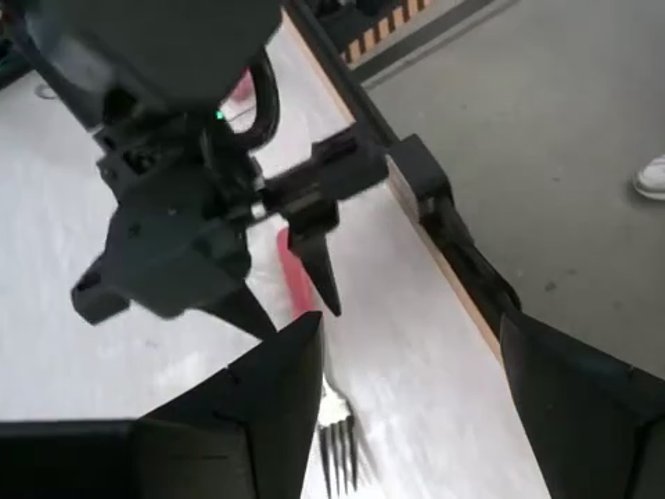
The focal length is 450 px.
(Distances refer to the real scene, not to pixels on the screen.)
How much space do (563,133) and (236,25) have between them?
113.7cm

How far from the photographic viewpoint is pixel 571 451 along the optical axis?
7.3 cm

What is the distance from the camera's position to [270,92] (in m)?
0.20

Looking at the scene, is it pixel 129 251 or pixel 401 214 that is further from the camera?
pixel 401 214

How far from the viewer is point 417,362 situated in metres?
0.30

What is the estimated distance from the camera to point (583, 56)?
1.16 meters

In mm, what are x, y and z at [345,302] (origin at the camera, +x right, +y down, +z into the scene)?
(10, 39, 331)

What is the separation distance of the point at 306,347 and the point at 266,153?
340 millimetres

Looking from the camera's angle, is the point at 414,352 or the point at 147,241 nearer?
the point at 147,241

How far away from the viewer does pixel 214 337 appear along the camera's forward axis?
1.117 feet

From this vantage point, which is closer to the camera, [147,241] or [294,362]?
[294,362]

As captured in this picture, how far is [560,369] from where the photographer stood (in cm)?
7.5

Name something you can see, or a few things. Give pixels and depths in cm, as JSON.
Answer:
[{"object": "fork tines", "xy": [337, 451], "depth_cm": 28.5}]

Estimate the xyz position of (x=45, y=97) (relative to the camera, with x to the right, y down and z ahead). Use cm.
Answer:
(-30.9, -16.4, 51.1)

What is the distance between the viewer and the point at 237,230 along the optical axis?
0.19m

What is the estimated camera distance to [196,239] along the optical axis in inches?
6.85

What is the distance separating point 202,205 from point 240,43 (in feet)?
0.20

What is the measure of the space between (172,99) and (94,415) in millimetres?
276
